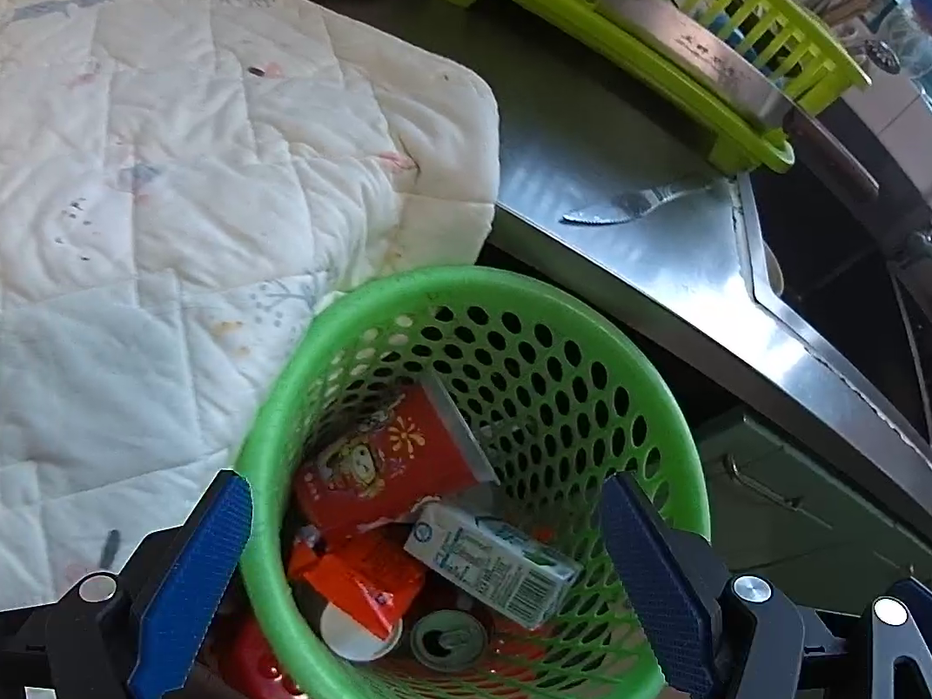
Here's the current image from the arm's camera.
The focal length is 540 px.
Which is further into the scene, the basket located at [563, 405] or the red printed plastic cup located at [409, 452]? The basket
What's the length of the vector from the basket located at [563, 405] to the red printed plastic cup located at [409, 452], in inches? 5.0 inches
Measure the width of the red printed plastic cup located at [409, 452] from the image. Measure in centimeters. 6.4 centimeters
